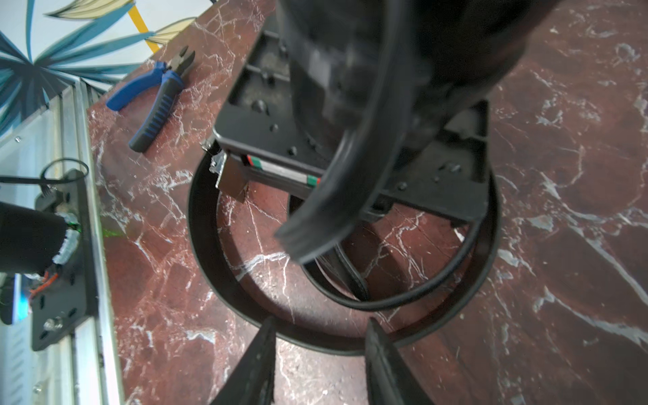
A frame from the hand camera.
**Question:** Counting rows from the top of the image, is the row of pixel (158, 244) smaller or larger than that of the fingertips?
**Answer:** smaller

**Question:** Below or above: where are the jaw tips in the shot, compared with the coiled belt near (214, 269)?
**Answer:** below

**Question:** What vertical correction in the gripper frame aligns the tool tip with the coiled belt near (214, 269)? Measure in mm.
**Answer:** down 50

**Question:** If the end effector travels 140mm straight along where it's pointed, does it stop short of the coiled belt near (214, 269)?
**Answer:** no

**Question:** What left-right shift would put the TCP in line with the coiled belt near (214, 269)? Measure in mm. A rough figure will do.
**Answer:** left 90

